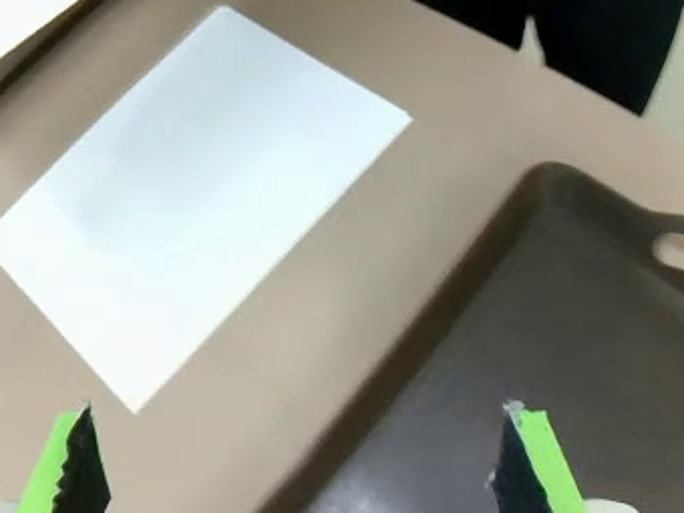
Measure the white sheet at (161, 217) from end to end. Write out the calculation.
Real size ≈ 29.4 cm
Edges: (57, 327), (313, 59)
Apparent size = √((313 - 57)² + (327 - 59)²) = 371 px
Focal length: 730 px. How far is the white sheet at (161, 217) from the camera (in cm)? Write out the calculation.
Depth = focal length · real size / apparent size = 730 · 29.4 / 371 = 57.8 cm
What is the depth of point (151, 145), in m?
0.58
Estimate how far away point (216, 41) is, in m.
0.62
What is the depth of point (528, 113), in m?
0.53
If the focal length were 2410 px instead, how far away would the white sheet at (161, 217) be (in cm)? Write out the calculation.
Depth = focal length · real size / apparent size = 2410 · 29.4 / 371 = 191.0 cm
